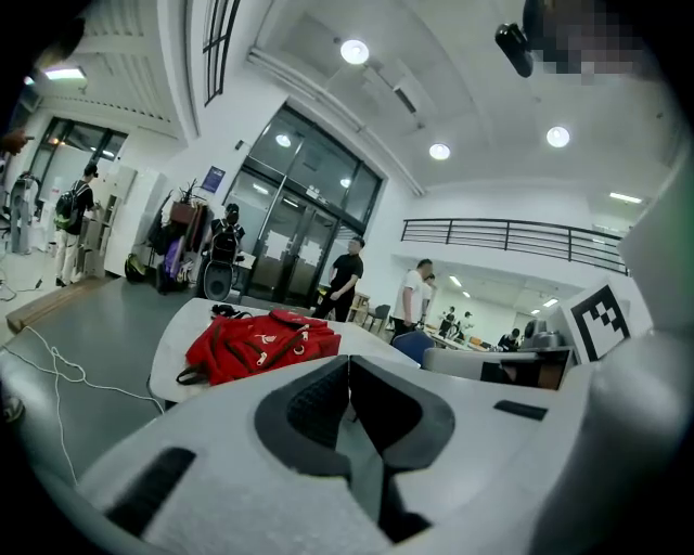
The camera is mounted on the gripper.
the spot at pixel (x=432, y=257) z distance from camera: 426.1 cm.
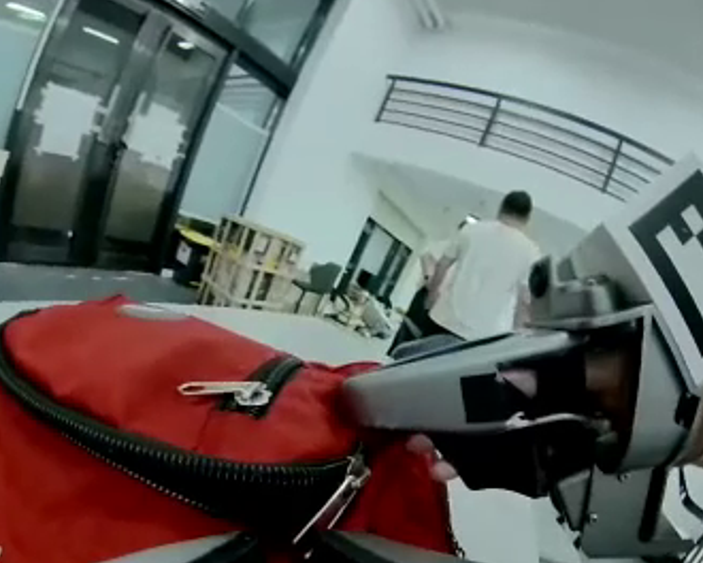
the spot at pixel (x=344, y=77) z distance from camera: 406.3 cm.
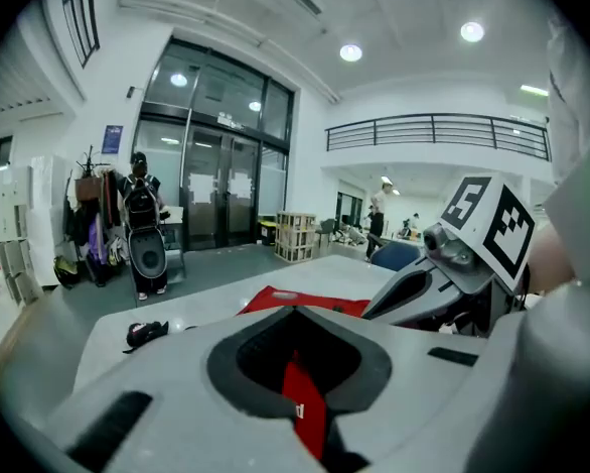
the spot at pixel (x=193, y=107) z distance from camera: 203.1 cm.
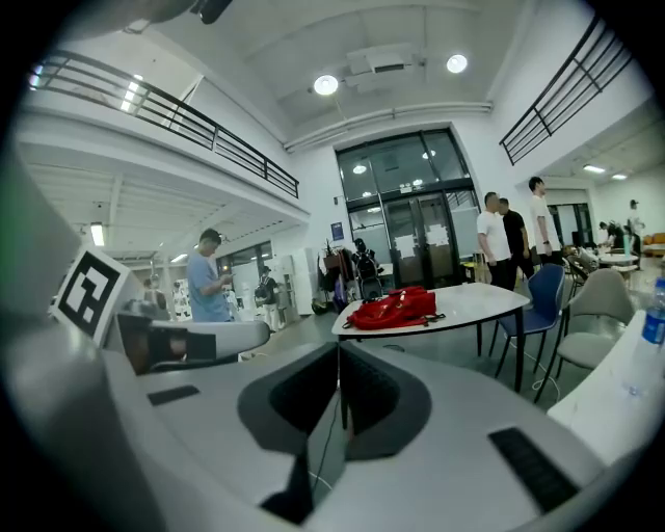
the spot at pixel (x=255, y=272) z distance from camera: 484.2 cm.
